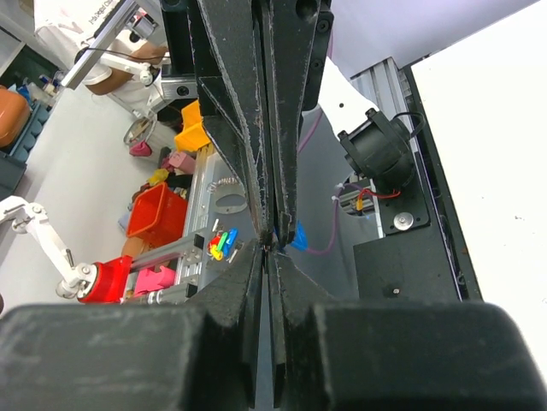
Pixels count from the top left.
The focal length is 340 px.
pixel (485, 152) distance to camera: 48.6 centimeters.
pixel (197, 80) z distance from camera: 15.0 centimeters.
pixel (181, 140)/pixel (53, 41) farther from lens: Pixel (53, 41).
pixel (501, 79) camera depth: 52.2 centimeters.
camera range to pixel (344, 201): 59.3 centimeters.
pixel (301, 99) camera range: 11.7 centimeters.
